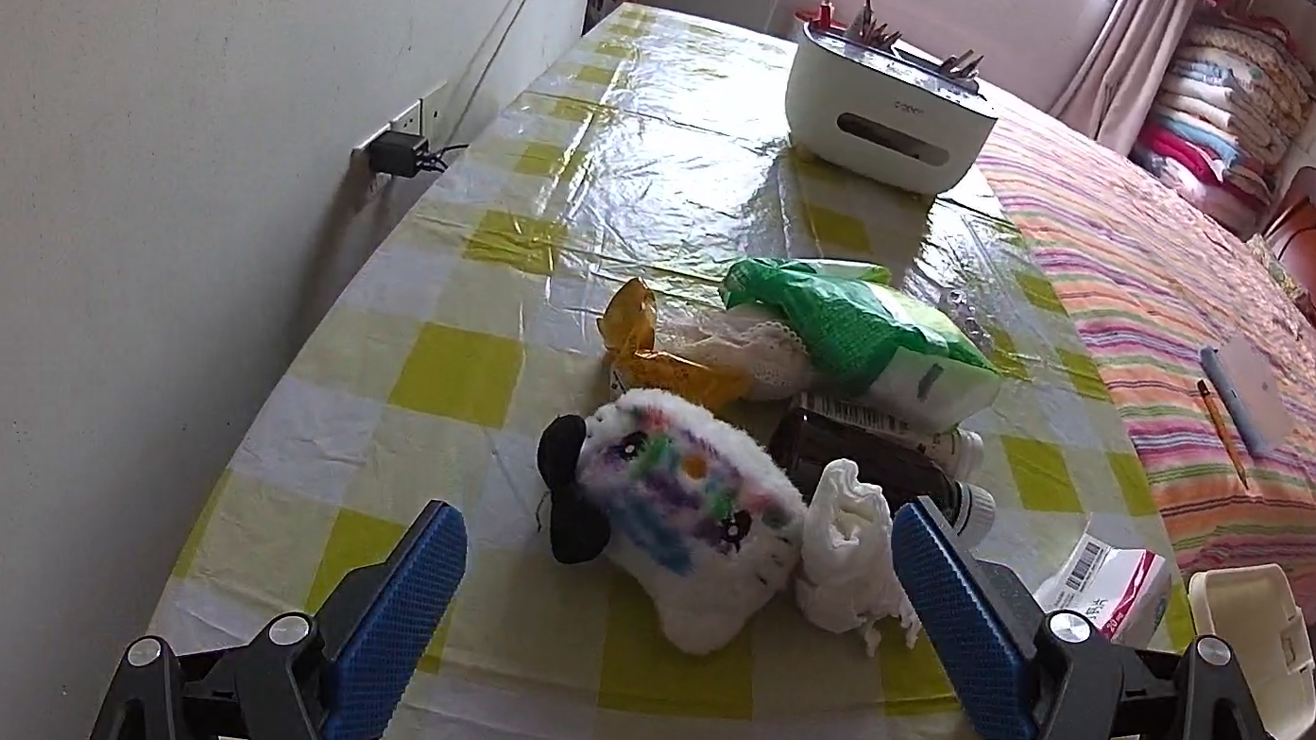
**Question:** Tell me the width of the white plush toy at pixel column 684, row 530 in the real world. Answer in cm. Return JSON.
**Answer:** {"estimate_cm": 6.6}

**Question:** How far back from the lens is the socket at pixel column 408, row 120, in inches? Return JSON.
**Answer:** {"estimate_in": 27.3}

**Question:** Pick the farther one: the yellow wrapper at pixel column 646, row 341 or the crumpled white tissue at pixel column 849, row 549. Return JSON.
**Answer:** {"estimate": "yellow wrapper"}

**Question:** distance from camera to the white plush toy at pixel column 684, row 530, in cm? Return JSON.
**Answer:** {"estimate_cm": 18.8}

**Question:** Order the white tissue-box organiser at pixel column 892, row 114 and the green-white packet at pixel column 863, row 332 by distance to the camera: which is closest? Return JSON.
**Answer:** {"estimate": "green-white packet"}

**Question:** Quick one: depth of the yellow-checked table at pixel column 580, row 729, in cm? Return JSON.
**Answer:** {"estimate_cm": 16.9}

